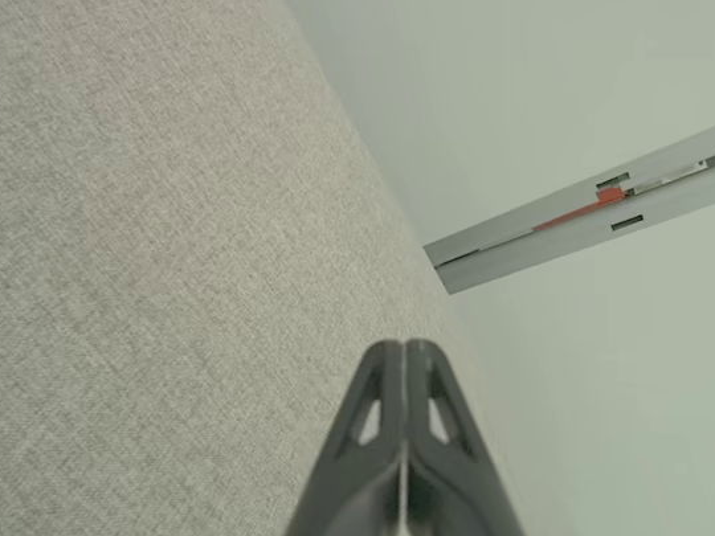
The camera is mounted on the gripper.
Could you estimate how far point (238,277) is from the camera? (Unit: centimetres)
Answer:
Roughly 25.1 cm.
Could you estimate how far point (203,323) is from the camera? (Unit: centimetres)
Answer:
Roughly 22.4 cm.
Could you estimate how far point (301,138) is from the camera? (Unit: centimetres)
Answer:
Roughly 34.0 cm.
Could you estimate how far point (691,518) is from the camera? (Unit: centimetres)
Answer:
Roughly 89.8 cm.
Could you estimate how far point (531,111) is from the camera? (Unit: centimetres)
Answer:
Roughly 67.9 cm.
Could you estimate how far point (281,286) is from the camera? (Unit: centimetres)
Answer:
Roughly 27.1 cm.
